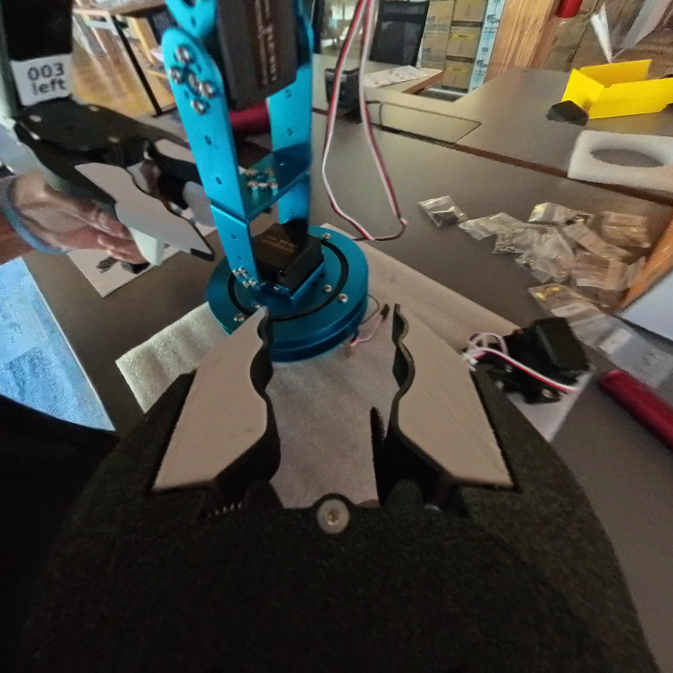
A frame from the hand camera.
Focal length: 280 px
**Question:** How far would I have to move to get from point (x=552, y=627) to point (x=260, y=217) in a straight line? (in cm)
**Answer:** 43.7 centimeters

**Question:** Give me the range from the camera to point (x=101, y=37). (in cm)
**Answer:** 484.7 centimeters

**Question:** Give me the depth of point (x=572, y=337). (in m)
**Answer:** 0.182 meters

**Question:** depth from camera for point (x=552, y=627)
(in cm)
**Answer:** 4.0 centimeters

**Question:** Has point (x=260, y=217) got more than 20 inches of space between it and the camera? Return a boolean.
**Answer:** false

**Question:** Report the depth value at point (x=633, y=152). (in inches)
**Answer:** 15.8 inches

